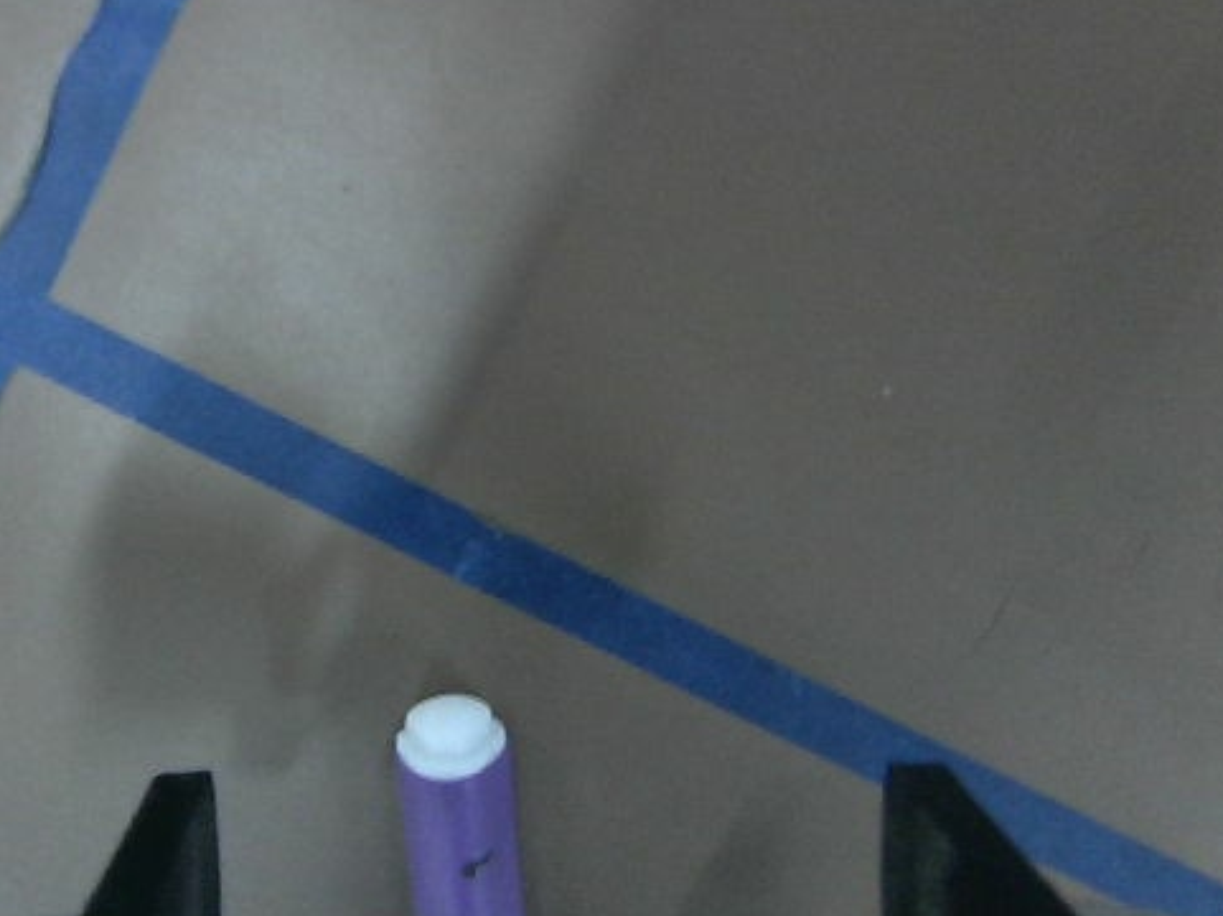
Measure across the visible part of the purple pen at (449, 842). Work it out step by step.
Real size: about 1.5 cm
Opposite edges: (407, 846), (513, 836)
Apparent size = sqrt((513 - 407)^2 + (846 - 836)^2) = 106 px
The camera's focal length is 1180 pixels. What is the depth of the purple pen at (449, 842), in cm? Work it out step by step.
Depth = focal length * real size / apparent size = 1180 * 1.5 / 106 = 16.7 cm
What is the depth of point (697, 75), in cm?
14.9
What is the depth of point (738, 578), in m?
0.165
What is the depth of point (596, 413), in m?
0.159
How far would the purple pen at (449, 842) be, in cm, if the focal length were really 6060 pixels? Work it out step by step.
Depth = focal length * real size / apparent size = 6060 * 1.5 / 106 = 85.8 cm
